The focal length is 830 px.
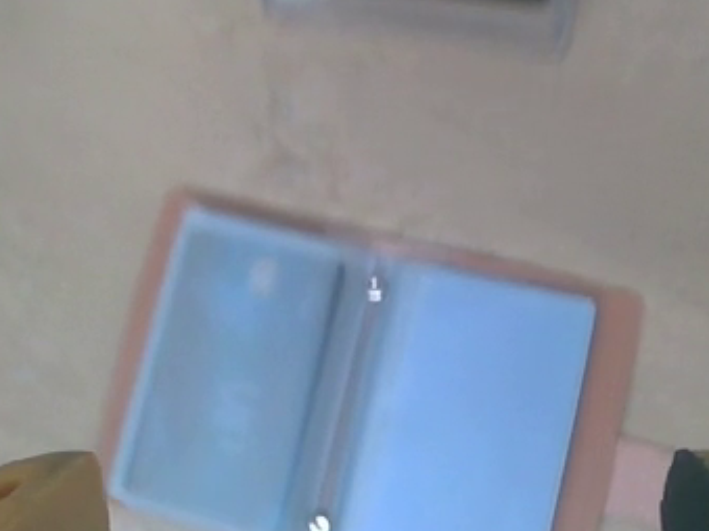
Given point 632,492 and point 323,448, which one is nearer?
point 632,492

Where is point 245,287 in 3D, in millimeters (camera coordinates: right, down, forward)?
(-36, 7, 275)

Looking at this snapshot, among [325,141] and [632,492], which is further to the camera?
[325,141]

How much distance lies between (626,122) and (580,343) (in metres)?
0.070

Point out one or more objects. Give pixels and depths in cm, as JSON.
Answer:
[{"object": "card holder", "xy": [369, 410], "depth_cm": 25.8}]

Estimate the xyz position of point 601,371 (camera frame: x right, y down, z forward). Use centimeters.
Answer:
(7.3, 3.1, 24.4)

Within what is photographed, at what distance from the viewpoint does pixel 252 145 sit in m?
0.284

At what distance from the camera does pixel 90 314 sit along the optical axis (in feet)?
0.962

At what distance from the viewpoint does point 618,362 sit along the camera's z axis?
243 millimetres

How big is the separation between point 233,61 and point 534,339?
142mm

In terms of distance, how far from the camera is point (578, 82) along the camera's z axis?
10.05 inches

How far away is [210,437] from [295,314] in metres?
0.048

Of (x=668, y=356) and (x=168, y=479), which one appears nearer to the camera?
(x=668, y=356)

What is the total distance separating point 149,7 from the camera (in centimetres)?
30.1

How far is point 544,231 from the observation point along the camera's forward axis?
0.253m

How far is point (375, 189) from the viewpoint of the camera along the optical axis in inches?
10.62

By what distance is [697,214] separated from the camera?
24.2 centimetres

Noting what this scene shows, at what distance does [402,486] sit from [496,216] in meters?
0.087
